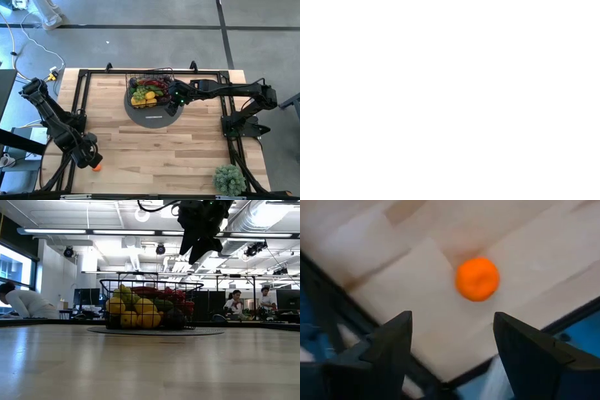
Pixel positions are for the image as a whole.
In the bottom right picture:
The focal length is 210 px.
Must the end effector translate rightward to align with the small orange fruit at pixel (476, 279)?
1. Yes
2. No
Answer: 1
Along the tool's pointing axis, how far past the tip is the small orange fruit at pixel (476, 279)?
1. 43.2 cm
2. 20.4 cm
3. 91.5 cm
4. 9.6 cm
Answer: 4
